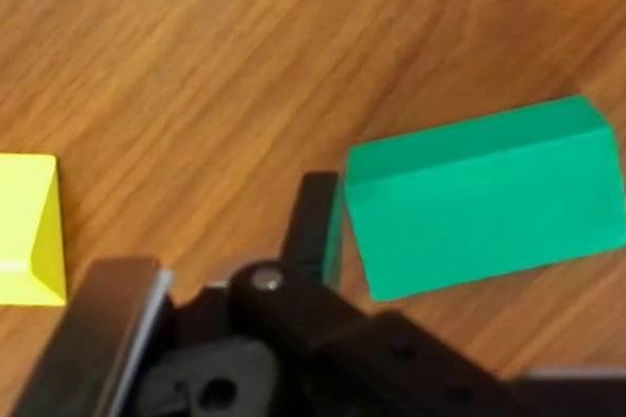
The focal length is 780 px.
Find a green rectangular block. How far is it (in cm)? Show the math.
Position in the image: (488, 197)
Edges: (469, 121), (503, 272)
Size in the image = √((503 − 469)² + (272 − 121)²) = 155 px
Real size ≈ 3.7 cm
Depth = focal length × real size ÷ size in the image = 780 × 3.7 ÷ 155 = 18.6 cm
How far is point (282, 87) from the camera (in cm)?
19.6
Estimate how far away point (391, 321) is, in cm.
9.6
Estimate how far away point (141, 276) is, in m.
0.110
